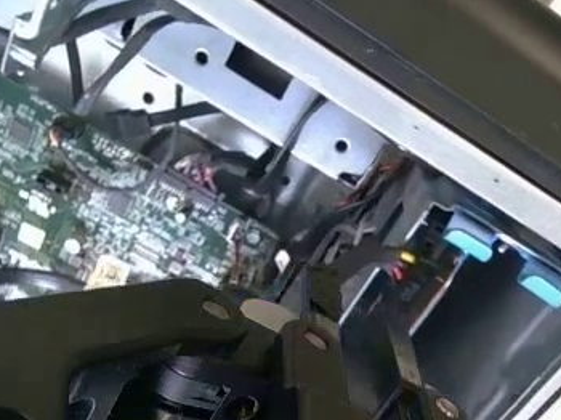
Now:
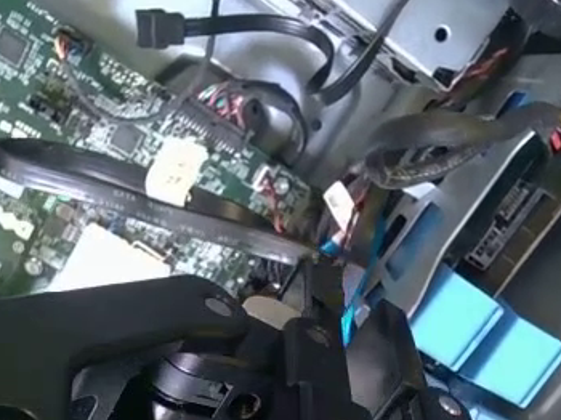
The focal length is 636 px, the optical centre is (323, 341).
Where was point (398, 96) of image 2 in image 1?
hidden
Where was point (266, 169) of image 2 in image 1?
[237, 225]
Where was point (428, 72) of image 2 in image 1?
[334, 177]
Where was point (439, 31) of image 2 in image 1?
[340, 143]
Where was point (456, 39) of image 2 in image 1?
[355, 149]
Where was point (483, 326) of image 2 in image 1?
hidden
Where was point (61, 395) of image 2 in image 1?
on the gripper
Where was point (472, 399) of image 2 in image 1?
out of view
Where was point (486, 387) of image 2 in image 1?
out of view
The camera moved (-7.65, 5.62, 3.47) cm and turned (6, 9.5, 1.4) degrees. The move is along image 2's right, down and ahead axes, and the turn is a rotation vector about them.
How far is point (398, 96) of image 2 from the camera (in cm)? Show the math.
Match in image 1: hidden, so can't triangulate
Depth ≈ 30.9 cm
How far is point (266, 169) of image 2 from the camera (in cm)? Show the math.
Match in image 1: (237, 225)
Lens distortion: small
With the camera's turn undone = (237, 225) rotated by (-6, -9.5, -1.4) degrees = (126, 293)
Shift in x = 126 - 266 = -140 px
Pixels from centre = 126 - 323 = -197 px
Depth = (focal length * move right - pixels from centre * move ahead) / shift = (636 * (-7.65) - (-197) * 3.47) / (-140) = (-4865.4 - (-683.59)) / (-140) = -4181.81 / (-140) = 29.9 cm
